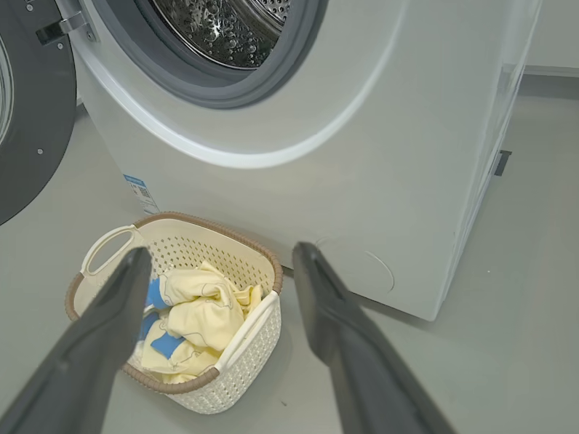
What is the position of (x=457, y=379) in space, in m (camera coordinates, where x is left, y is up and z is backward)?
(-0.218, -0.214, -0.502)

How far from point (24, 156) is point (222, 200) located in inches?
11.98

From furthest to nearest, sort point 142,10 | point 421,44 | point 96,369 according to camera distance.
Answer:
point 142,10, point 421,44, point 96,369

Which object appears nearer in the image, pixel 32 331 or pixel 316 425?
pixel 316 425

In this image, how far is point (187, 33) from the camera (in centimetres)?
51.5

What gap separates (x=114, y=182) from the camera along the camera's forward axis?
3.230 ft

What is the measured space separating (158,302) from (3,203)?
0.28 m

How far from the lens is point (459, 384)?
1.628 ft

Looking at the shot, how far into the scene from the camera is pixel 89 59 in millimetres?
525

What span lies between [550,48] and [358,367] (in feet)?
3.35

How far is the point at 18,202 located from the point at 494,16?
0.60m

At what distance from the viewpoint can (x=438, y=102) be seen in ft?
1.07

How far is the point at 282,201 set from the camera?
0.51 meters

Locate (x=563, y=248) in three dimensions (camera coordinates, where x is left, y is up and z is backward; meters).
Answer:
(-0.428, -0.052, -0.639)

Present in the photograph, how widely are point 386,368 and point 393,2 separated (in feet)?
0.99

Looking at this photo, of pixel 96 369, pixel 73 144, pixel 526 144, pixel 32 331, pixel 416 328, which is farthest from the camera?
pixel 73 144

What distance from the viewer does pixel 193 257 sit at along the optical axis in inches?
24.89

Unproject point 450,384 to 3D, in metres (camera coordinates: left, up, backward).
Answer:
(-0.208, -0.219, -0.498)

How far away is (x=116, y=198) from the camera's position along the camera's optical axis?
3.041 ft

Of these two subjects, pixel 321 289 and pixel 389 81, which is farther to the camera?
pixel 389 81

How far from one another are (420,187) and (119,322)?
35.7 cm

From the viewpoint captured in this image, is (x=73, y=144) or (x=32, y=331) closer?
(x=32, y=331)

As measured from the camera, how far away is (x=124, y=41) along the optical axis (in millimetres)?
481
